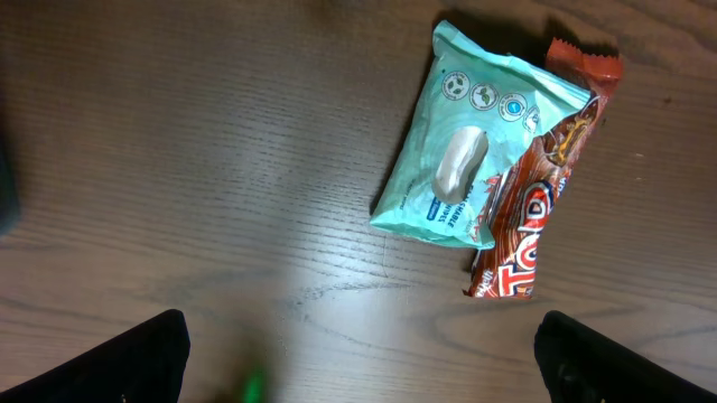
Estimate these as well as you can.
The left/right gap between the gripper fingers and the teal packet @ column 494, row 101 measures 7 centimetres to the right.
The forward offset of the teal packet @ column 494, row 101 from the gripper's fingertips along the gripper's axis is 11 centimetres.
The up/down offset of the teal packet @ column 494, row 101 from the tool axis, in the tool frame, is 4 centimetres up.
